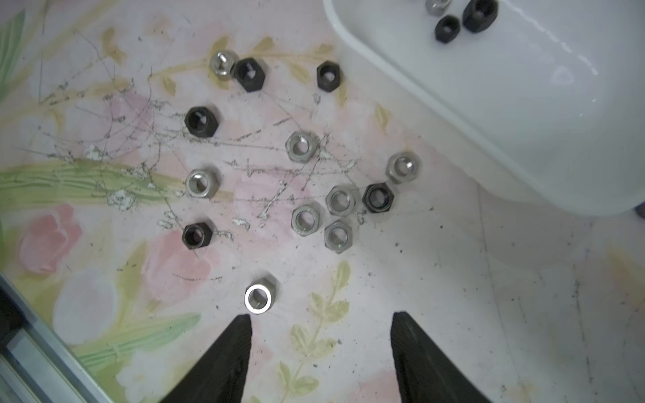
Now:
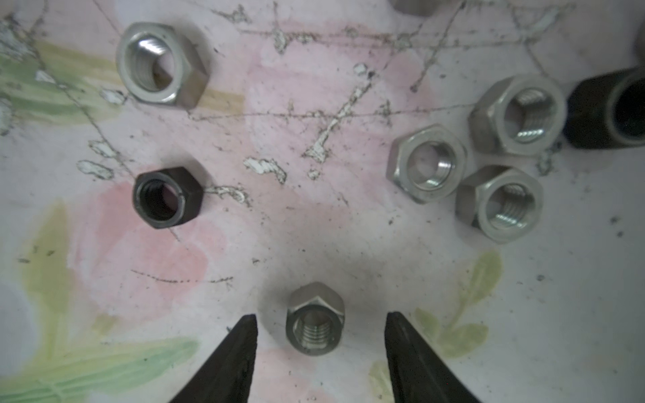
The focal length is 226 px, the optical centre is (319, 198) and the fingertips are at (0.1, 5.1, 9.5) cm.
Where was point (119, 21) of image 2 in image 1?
[186, 165]
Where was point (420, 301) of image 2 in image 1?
[313, 288]
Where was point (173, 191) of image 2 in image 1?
[199, 233]
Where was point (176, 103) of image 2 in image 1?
[205, 197]
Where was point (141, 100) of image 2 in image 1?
[191, 195]
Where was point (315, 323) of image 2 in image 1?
[257, 299]
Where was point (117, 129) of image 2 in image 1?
[178, 206]
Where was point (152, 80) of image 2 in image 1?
[197, 188]
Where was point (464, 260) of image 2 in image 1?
[332, 265]
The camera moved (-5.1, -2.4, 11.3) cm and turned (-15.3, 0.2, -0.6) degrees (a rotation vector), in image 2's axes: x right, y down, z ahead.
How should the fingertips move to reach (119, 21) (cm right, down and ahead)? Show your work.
In image 1: (186, 165)
Lens distortion: small
With the camera's turn undone = (186, 165) rotated by (15.3, -0.2, 0.6) degrees = (175, 97)
Shift in y = 97 − 21 = 76 px
Pixels from centre = 97 − 198 = -101 px
Depth = (focal length × move down − pixels from centre × move ahead) ÷ shift = (226 × (-2.4) − (-101) × 11.3) ÷ 76 = (-542.4 − (-1141.3)) ÷ 76 = 598.9 ÷ 76 = 7.9 cm
Right of the camera ≈ -7.0 cm
Down from the camera ≈ -5.8 cm
Offset = (right, down, depth) − fingertips = (-7.0, -5.8, 7.9) − (0.1, 5.1, 9.5) = (-7.1, -10.9, -1.6) cm
Between the fingers? no
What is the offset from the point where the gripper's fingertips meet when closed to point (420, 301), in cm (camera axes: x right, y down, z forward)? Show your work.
In image 1: (313, 288)
Lens distortion: small
With the camera's turn undone = (313, 288) rotated by (15.3, -0.2, 0.6) degrees = (312, 223)
Shift in x = 312 − 420 = -108 px
Pixels from centre = 312 − 319 = -7 px
Depth = (focal length × move right − pixels from centre × move ahead) ÷ shift = (226 × (-5.1) − (-7) × 11.3) ÷ (-108) = (-1152.6 − (-79.1)) ÷ (-108) = -1073.5 ÷ (-108) = 9.9 cm
Right of the camera ≈ 4.5 cm
Down from the camera ≈ 4.2 cm
Offset = (right, down, depth) − fingertips = (4.5, 4.2, 9.9) − (0.1, 5.1, 9.5) = (4.4, -0.9, 0.4) cm
Between the fingers? maybe
